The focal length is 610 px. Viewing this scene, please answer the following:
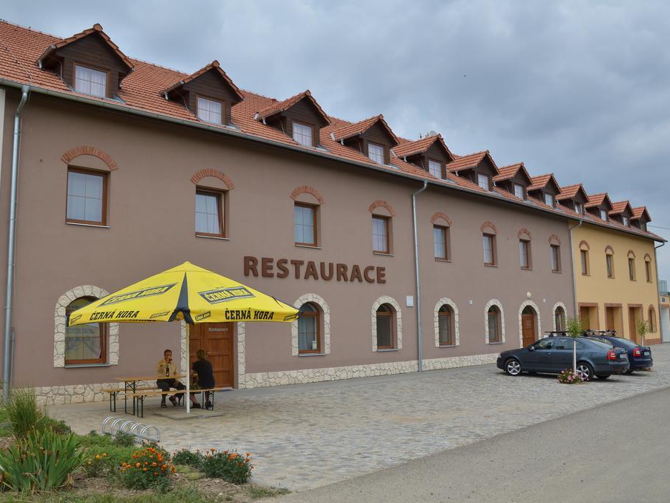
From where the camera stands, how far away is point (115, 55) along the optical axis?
49.1 ft

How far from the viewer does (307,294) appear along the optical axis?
17.9m

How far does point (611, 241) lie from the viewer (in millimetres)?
34823

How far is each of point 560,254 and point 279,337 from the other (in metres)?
18.2

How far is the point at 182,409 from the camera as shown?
12.2 metres

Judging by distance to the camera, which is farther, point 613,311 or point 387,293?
point 613,311

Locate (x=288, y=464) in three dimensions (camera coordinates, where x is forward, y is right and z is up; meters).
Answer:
(7.45, -0.57, -2.59)

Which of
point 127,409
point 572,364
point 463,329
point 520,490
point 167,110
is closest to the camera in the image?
point 520,490

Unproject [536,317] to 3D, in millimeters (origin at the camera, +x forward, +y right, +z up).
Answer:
(27637, 8979, -2962)

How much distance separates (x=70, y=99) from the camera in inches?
529

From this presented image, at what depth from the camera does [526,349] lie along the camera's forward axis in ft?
64.9

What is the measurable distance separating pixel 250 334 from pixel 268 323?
62cm

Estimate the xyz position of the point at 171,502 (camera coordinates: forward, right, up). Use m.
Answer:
(5.52, -1.48, -2.27)

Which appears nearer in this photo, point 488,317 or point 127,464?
point 127,464

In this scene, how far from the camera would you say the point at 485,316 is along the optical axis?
24.6m

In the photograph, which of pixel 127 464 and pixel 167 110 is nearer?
pixel 127 464

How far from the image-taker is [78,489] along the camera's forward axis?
19.6 feet

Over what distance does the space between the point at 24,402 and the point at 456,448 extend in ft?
18.7

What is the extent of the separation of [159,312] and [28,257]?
14.8ft

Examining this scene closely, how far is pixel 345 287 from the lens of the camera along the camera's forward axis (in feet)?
62.6

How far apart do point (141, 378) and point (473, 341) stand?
48.8ft

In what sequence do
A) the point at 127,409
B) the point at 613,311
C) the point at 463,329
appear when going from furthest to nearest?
the point at 613,311
the point at 463,329
the point at 127,409

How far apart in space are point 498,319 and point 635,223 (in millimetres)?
20439
